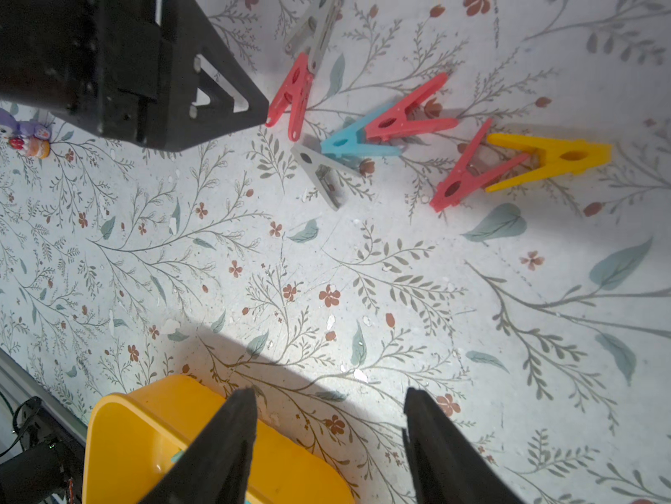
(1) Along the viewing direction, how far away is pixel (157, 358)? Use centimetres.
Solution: 30.3
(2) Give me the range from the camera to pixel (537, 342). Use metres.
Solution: 0.172
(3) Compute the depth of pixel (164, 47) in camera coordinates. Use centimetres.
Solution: 12.3
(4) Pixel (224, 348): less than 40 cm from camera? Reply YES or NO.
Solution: YES.
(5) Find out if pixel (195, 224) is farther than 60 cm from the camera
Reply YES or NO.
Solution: NO.
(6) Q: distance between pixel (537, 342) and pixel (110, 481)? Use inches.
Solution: 15.0
